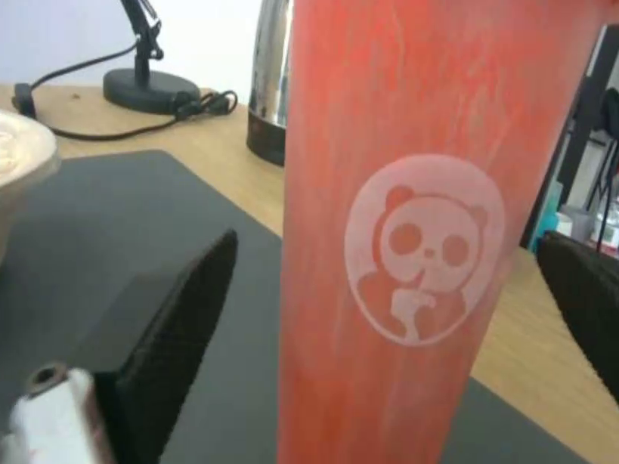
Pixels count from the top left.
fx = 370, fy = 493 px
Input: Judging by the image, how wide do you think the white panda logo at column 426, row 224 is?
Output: 4.0 cm.
